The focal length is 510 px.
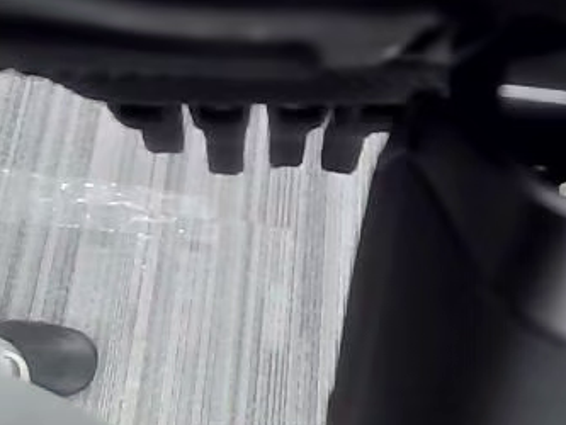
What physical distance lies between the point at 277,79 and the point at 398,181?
20mm

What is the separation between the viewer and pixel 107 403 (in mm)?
549

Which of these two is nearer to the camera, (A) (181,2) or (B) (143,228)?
(A) (181,2)

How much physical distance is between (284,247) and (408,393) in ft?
1.862

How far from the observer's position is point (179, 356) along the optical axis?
1.891 feet

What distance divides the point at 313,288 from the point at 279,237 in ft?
0.249

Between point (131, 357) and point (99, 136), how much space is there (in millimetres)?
251

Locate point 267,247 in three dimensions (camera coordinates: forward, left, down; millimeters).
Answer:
(623, 19, 44)

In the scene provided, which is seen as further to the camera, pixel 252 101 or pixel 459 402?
pixel 252 101

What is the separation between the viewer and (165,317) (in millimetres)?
578

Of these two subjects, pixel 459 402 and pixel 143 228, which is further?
pixel 143 228

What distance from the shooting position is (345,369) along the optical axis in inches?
2.92

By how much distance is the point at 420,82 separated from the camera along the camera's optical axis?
0.202ft

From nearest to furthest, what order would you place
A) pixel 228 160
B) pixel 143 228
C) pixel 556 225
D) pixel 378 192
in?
pixel 556 225, pixel 378 192, pixel 228 160, pixel 143 228

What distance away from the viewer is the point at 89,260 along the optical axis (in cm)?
56.3

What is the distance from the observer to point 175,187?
1.951ft

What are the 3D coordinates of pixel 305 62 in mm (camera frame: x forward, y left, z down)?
(59, -3, -18)

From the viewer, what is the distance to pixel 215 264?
0.602 meters

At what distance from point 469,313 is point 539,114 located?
2.2 centimetres

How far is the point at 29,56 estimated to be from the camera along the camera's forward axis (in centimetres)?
6.0

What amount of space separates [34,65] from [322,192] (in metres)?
0.593

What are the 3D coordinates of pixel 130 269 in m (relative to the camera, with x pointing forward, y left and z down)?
(0.574, 0.173, 0.065)

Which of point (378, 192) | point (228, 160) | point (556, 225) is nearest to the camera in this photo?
point (556, 225)
